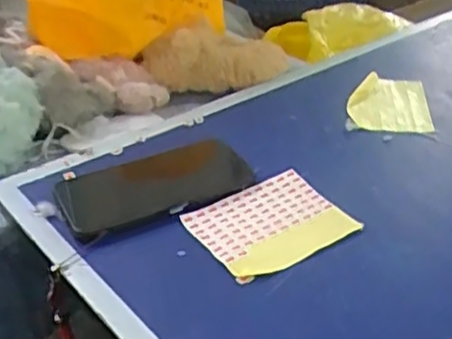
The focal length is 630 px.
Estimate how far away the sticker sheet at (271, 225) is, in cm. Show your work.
Edge pixels: (179, 216), (362, 227)
Physical span ≈ 15.7 cm
Span in pixels = √((362 − 179)² + (227 − 216)²) = 183 px
Depth = focal length × physical span / span in pixels = 630 × 15.7 / 183 = 54.0 cm
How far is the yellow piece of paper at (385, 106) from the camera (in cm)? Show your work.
Edge pixels: (346, 104), (429, 109)
Physical span ≈ 9.5 cm
Span in pixels = √((429 − 346)² + (109 − 104)²) = 83 px
Depth = focal length × physical span / span in pixels = 630 × 9.5 / 83 = 72.1 cm
